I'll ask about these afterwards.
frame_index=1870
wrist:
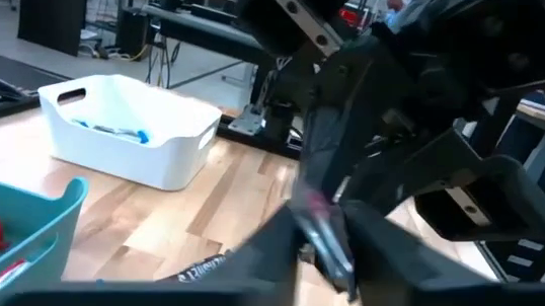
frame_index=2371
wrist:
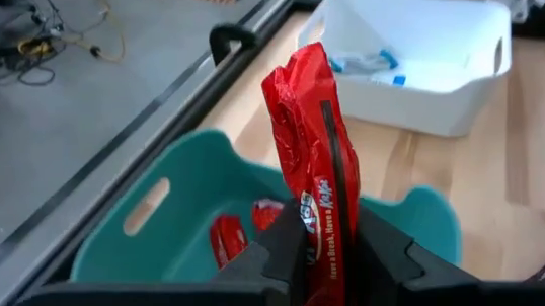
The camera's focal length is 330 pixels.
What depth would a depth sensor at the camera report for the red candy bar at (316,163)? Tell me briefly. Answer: 0.08 m from the camera.
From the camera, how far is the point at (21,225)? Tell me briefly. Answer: Approximately 1.43 m.
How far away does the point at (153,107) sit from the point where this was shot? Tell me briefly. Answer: Around 1.84 m.
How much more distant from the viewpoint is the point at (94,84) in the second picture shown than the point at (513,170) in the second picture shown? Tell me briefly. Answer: Approximately 1.80 m.
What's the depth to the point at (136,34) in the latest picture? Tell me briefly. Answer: 2.44 m or so.
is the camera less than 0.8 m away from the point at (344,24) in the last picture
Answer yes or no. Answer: Yes.
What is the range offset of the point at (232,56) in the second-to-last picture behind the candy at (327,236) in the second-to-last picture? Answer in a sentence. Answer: The point at (232,56) in the second-to-last picture sits 0.85 m further back.
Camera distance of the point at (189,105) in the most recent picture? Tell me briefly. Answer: Roughly 0.38 m from the viewpoint.
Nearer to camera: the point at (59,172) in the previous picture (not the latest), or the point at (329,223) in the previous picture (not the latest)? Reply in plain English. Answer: Going with the point at (329,223) in the previous picture (not the latest).
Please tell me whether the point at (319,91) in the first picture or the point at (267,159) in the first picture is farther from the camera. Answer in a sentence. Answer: That would be the point at (267,159) in the first picture.
